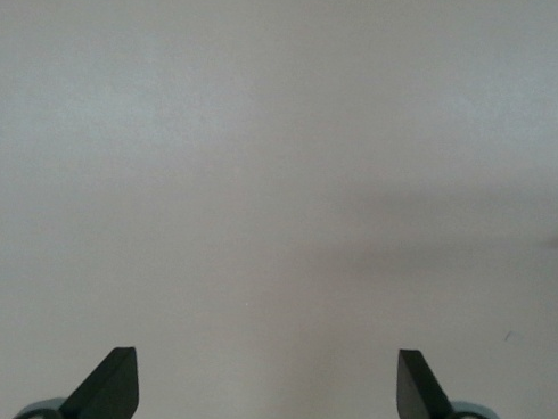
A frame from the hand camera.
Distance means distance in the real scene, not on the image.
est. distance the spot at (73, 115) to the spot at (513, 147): 25.1 inches.
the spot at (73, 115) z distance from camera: 24.8 inches.
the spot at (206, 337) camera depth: 26.7 inches.
